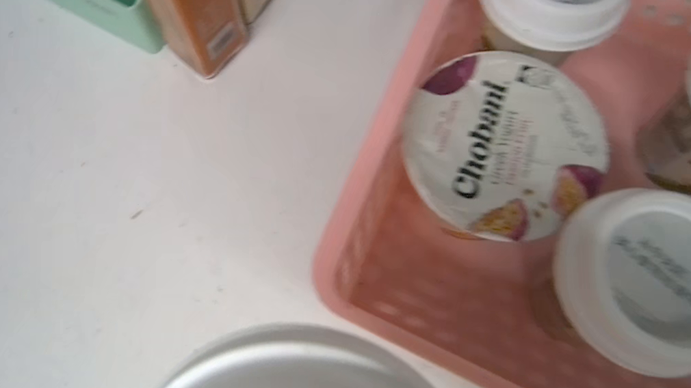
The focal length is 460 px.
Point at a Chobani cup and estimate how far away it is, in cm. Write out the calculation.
Location: (505, 142)
Opposite edges: (431, 208), (572, 82)
Size in the image = √((572 - 431)² + (208 - 82)²) = 189 px
Physical size ≈ 9.8 cm
Depth = focal length · physical size / size in the image = 460 · 9.8 / 189 = 23.9 cm
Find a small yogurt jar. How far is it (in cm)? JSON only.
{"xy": [650, 293], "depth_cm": 18.7}
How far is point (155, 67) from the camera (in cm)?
31.8
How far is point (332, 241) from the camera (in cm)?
18.9
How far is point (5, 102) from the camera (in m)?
0.32
